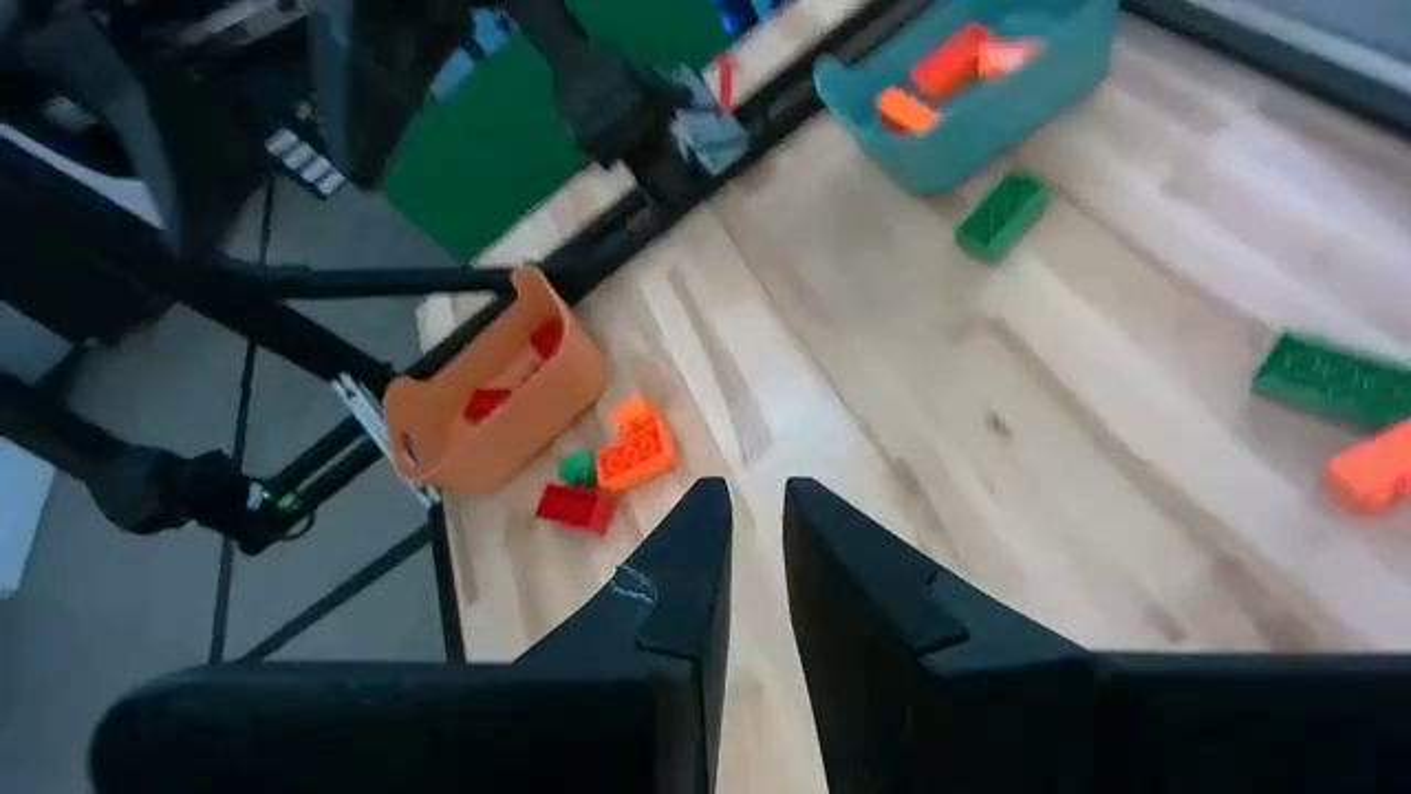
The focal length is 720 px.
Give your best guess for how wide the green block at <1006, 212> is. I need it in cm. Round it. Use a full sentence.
The physical width of the green block at <1006, 212> comes out to 4 cm.
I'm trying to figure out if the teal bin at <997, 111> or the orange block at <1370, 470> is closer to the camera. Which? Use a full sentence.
Of the orange block at <1370, 470> and the teal bin at <997, 111>, the one nearer the lens is the orange block.
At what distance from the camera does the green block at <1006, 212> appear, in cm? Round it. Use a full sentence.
The green block at <1006, 212> has a depth from the camera of 50 cm.
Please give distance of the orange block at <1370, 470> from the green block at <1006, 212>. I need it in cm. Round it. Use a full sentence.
The straight-line distance between the orange block at <1370, 470> and the green block at <1006, 212> is 26 cm.
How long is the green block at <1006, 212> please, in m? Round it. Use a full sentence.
Tip to tip, the green block at <1006, 212> measures about 0.07 m.
